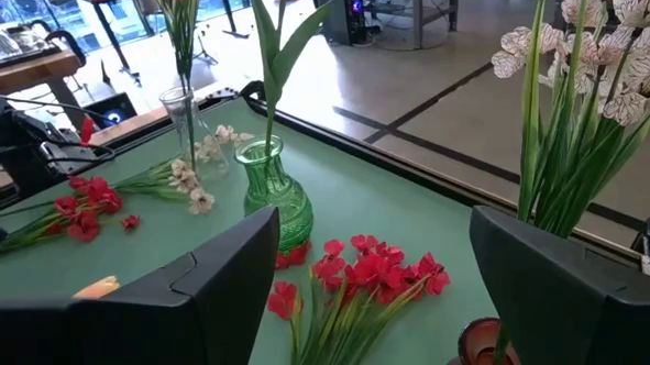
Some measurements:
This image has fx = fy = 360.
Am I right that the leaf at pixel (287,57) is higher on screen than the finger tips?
yes

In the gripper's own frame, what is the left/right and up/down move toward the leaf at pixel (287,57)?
5.8 centimeters to the left, 3.6 centimeters up

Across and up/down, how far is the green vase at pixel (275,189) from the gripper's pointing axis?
8.7 centimeters to the left, 9.7 centimeters down

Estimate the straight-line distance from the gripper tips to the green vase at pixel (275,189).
27.1 centimeters

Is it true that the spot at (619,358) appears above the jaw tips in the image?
no

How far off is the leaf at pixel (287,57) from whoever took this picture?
26.8 centimeters

